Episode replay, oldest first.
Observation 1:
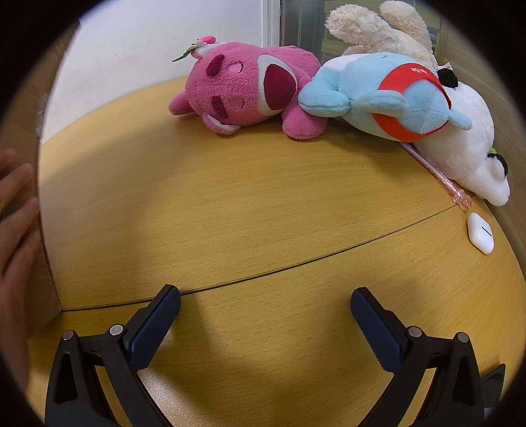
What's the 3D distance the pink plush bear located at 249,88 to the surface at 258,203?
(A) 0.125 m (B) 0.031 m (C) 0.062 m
(A)
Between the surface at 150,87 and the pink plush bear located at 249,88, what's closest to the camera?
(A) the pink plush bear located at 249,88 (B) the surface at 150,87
(A)
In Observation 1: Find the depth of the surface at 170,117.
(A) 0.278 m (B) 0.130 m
(A)
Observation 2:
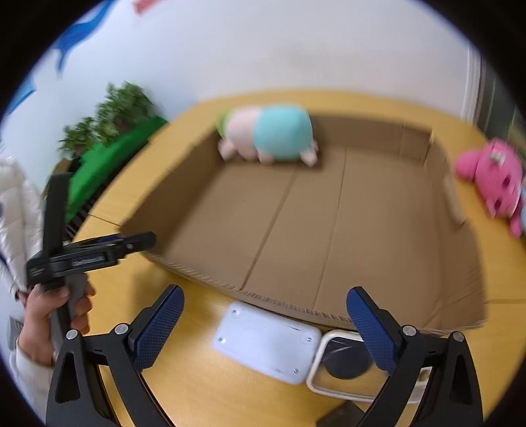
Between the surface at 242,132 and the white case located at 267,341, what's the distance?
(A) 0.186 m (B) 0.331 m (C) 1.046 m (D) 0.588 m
(B)
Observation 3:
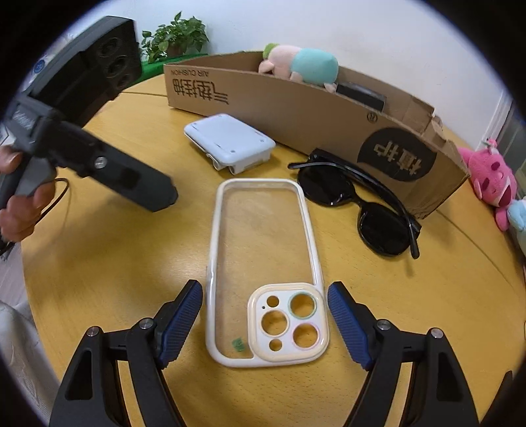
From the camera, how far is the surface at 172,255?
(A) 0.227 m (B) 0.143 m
(B)
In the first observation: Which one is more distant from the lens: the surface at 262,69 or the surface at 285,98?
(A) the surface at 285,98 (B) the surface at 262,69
(A)
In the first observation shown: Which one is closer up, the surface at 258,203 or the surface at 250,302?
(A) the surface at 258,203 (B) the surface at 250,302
(B)
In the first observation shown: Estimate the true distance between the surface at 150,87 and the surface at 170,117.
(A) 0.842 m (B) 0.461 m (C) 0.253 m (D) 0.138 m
(B)
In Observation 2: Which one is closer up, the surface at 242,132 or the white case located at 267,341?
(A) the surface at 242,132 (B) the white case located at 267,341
(B)
